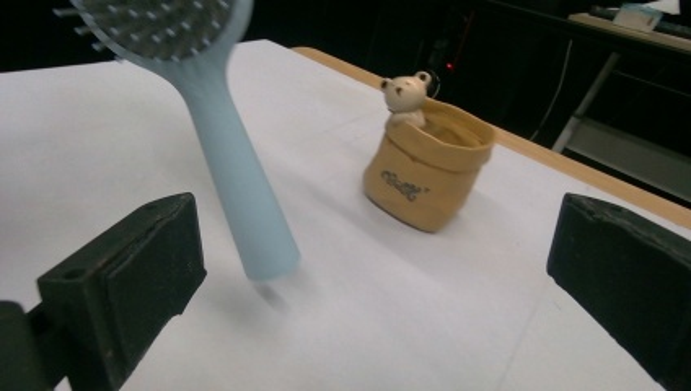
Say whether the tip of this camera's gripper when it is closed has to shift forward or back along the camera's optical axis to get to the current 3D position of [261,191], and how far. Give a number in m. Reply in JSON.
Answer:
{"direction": "forward", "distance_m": 0.062}

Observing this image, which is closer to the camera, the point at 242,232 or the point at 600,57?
the point at 242,232

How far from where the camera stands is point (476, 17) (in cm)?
171.9

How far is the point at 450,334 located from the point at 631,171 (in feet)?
5.315

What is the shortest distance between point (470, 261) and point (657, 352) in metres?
0.193

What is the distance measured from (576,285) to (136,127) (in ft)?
1.170

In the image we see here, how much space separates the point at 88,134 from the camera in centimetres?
30.7

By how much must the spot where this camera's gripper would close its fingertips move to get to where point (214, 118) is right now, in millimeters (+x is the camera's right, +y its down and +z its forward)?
(-67, -41, 45)

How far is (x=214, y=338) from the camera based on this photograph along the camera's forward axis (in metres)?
0.182

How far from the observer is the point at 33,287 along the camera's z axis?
0.188 meters

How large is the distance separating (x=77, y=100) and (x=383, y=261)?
341 millimetres

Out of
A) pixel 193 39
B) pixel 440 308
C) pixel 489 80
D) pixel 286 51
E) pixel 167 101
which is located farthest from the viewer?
pixel 489 80

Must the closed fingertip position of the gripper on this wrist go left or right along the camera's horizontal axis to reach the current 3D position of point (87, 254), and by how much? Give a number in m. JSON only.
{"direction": "left", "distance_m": 0.053}

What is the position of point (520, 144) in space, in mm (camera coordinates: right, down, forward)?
(232, -68, 466)

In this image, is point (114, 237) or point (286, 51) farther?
point (286, 51)

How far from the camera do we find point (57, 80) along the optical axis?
37.3 centimetres

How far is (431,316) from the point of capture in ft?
0.695

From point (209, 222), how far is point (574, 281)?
8.69 inches

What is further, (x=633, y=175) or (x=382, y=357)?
(x=633, y=175)

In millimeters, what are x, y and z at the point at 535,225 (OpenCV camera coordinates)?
(162, 26, 300)

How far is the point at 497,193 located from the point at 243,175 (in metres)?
0.252

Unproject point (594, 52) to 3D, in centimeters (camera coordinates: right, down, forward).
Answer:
(94.5, -54.0, 133.2)

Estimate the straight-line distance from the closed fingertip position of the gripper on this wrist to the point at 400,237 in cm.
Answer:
15.7

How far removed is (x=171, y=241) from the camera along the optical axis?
7.5 cm

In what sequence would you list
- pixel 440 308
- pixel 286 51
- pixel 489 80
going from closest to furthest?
pixel 440 308 < pixel 286 51 < pixel 489 80

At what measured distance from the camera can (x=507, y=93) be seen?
5.091 ft

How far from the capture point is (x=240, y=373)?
0.557 ft
